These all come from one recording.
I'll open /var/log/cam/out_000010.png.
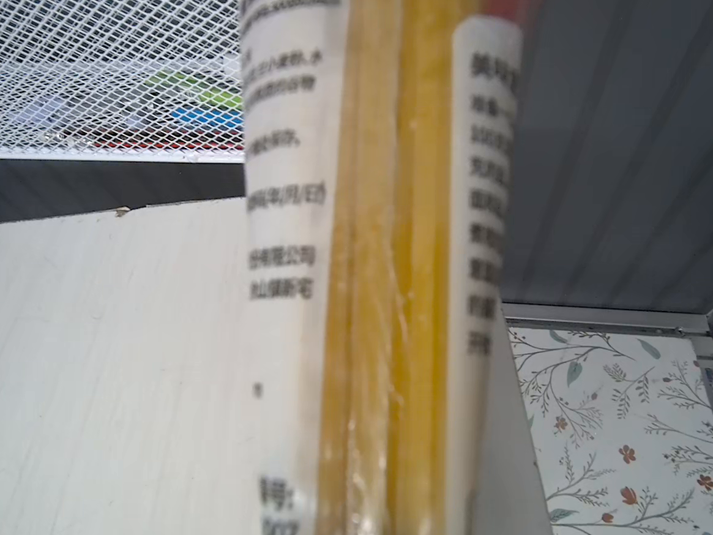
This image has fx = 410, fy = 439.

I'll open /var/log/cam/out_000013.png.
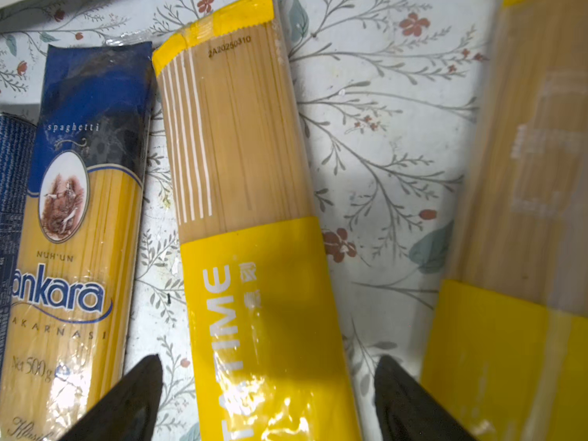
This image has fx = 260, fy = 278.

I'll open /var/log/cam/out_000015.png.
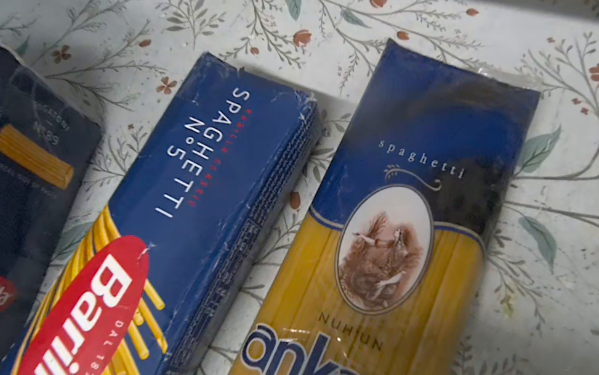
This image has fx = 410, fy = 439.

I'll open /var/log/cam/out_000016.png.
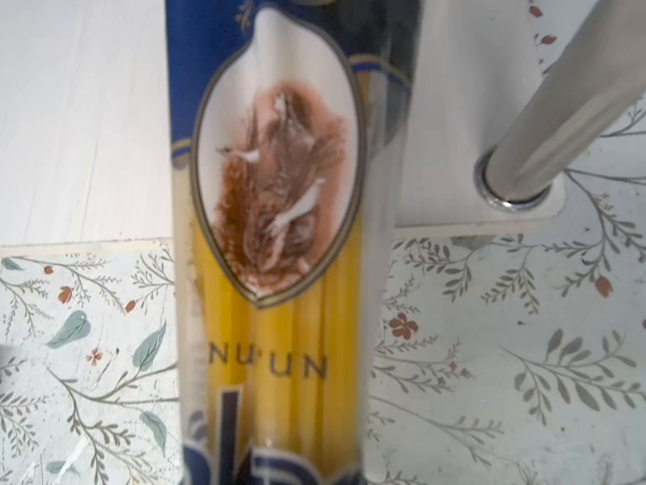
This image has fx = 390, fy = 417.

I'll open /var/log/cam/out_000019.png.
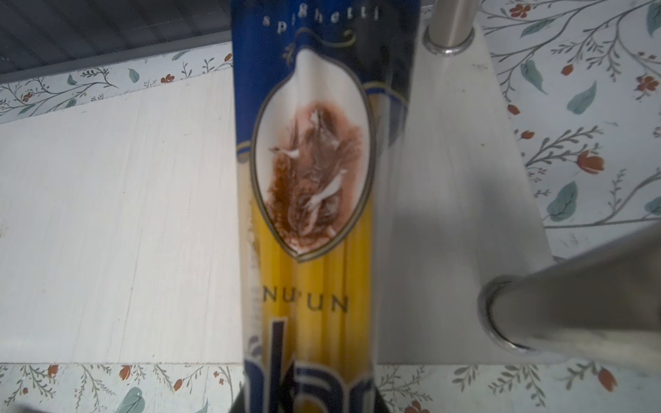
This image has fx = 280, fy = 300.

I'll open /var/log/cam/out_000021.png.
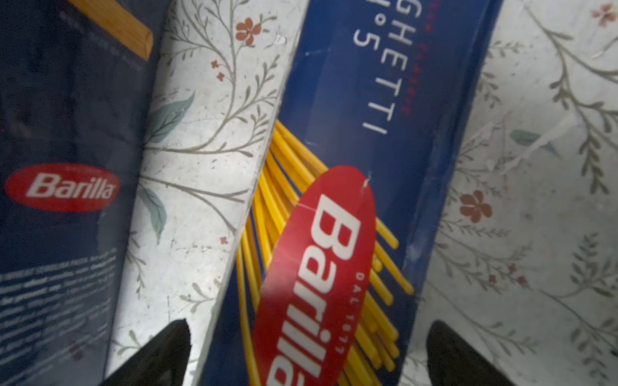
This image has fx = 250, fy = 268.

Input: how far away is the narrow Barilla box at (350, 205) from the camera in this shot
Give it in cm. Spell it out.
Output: eight centimetres
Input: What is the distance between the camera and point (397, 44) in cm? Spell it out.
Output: eight centimetres
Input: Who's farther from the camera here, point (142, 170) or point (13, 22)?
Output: point (142, 170)
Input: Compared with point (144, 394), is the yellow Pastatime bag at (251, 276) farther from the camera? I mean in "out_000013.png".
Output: yes
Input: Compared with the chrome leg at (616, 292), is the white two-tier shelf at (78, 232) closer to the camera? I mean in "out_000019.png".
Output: no
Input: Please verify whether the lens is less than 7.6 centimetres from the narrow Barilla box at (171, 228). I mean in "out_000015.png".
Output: no
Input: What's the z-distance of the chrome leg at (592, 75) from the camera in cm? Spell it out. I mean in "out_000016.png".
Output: twelve centimetres
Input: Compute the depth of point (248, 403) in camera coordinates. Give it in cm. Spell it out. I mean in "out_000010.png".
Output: seventeen centimetres
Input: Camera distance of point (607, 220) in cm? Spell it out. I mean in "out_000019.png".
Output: twenty centimetres
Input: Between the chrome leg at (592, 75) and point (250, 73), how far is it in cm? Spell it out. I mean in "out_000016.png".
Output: ten centimetres
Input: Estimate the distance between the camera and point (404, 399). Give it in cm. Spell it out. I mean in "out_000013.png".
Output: eight centimetres
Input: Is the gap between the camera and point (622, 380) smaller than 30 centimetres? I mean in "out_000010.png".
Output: no
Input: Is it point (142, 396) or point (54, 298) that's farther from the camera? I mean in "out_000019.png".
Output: point (142, 396)
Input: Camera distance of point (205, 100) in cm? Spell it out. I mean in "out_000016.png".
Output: seven centimetres
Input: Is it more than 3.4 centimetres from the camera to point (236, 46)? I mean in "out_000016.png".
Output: yes
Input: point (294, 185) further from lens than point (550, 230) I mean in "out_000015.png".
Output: yes
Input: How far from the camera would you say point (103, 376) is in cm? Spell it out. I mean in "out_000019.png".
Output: twenty-two centimetres
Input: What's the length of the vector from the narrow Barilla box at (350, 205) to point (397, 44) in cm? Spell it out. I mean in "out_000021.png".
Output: five centimetres
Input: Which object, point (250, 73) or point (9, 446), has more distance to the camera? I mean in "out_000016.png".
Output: point (9, 446)
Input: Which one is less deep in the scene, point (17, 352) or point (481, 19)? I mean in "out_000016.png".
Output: point (481, 19)
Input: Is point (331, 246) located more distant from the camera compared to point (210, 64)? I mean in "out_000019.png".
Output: no
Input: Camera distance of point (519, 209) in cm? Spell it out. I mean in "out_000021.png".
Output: twelve centimetres
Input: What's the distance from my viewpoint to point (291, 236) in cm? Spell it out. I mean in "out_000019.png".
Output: seven centimetres
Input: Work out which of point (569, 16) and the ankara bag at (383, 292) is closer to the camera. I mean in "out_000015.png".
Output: the ankara bag at (383, 292)
